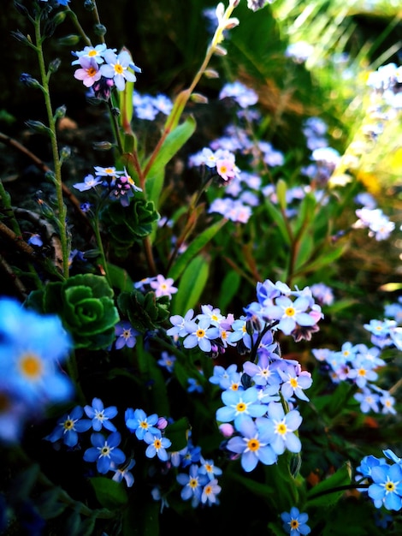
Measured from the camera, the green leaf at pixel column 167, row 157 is twenty-seven centimetres away.
